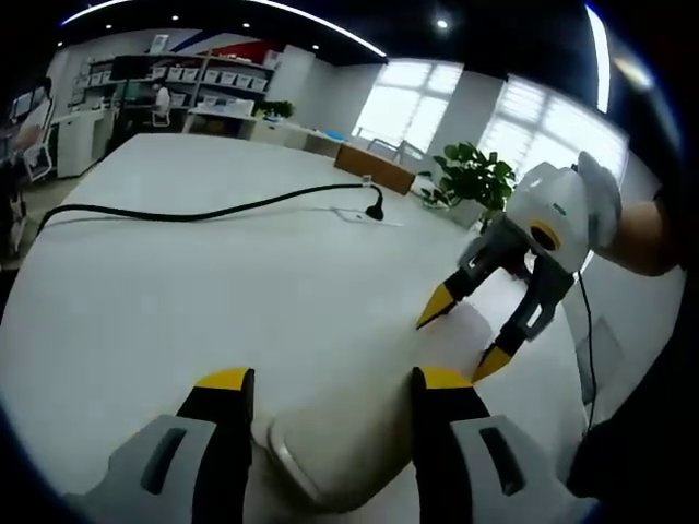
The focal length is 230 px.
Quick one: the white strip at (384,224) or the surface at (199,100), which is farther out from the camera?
the surface at (199,100)
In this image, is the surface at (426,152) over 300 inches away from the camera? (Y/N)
N
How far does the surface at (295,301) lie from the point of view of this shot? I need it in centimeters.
18.1 centimeters
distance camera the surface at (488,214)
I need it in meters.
0.854 meters
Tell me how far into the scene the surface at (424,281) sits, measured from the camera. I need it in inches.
11.8 inches
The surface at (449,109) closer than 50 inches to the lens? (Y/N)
N
